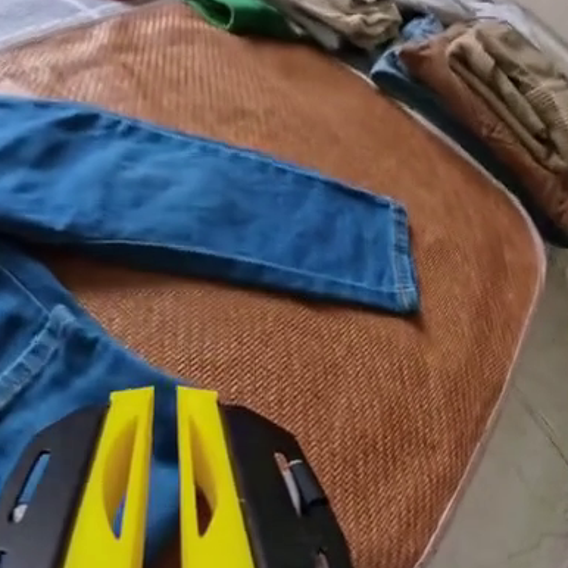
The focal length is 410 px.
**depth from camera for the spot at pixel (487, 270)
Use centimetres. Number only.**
47.8

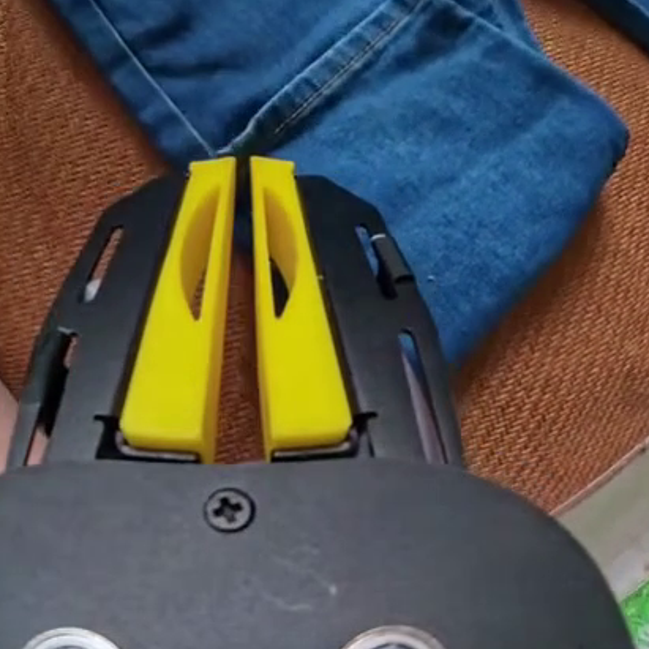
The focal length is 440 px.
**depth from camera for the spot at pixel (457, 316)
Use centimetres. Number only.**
20.1

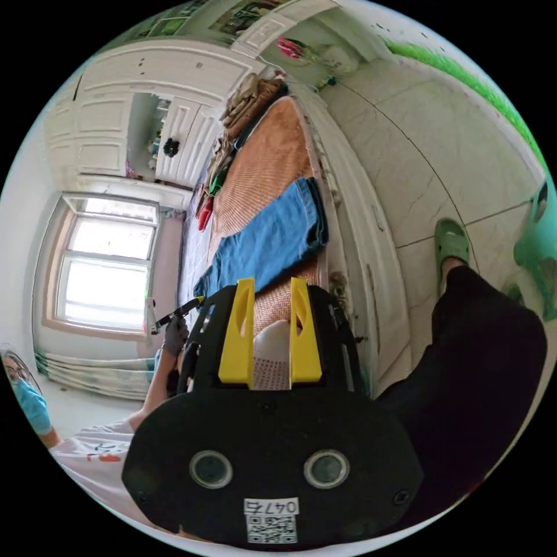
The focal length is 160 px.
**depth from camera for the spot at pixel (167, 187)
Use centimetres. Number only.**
143.8

